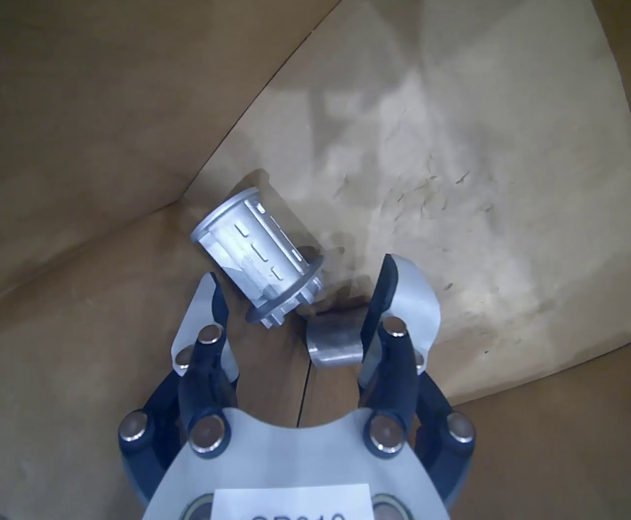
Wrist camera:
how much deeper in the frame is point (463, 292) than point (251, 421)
approx. 10.4 cm
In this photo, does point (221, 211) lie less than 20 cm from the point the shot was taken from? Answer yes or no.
yes
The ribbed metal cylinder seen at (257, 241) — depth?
approx. 13.9 cm
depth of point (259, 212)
approx. 14.0 cm
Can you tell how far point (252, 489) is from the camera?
approx. 4.9 cm
